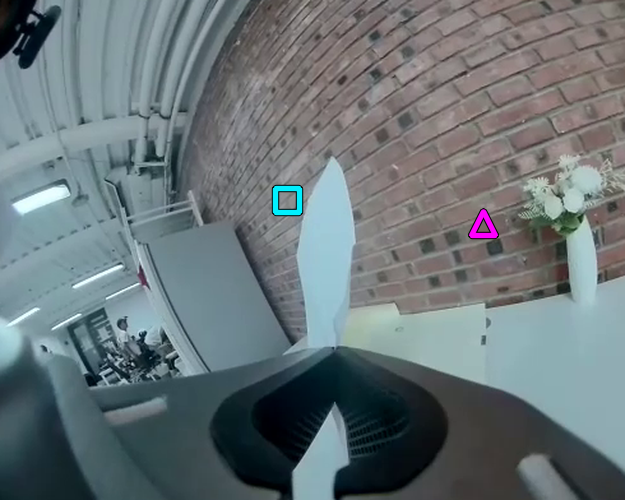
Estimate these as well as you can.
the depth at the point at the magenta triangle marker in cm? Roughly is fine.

39

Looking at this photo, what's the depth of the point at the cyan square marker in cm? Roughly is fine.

87

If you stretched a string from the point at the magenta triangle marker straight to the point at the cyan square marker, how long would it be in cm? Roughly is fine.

75

